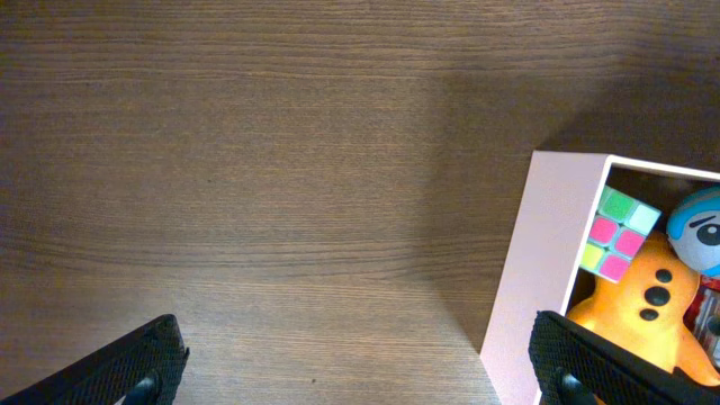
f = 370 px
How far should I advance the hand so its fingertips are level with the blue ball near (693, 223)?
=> 0.130 metres more.
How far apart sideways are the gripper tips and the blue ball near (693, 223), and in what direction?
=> 0.211 metres to the right, more or less.
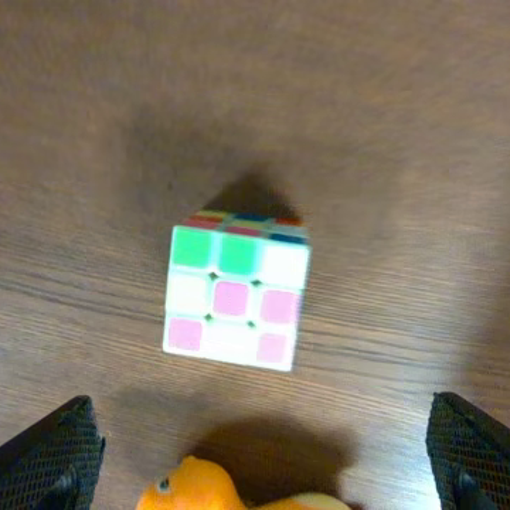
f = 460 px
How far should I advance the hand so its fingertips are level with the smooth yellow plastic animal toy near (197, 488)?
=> 0.092 metres more.
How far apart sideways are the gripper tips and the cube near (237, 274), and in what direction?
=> 0.012 metres to the left, more or less.
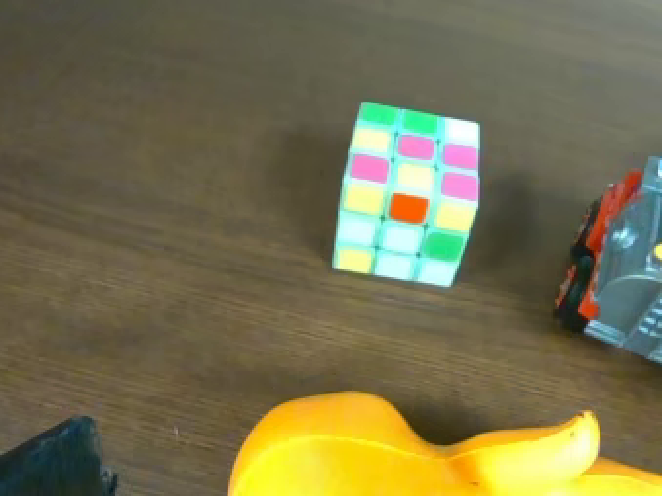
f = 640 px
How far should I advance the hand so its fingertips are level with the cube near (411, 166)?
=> 0.176 metres more.
